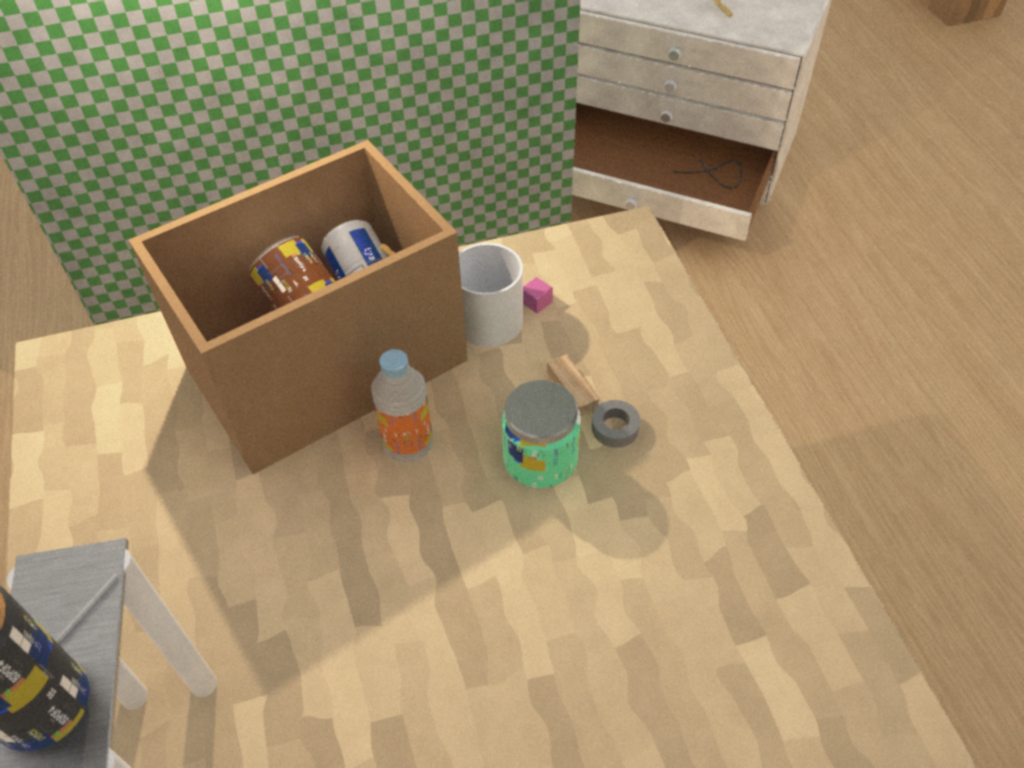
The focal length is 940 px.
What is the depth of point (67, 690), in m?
0.635
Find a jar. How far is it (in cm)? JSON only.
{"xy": [540, 433], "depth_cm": 100.7}
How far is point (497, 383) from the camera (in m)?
1.180
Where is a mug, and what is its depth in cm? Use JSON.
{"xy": [491, 309], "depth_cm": 116.3}
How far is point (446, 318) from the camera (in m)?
1.121
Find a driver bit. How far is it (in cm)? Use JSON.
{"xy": [86, 608], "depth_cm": 71.1}
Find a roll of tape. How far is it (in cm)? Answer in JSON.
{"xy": [615, 412], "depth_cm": 113.6}
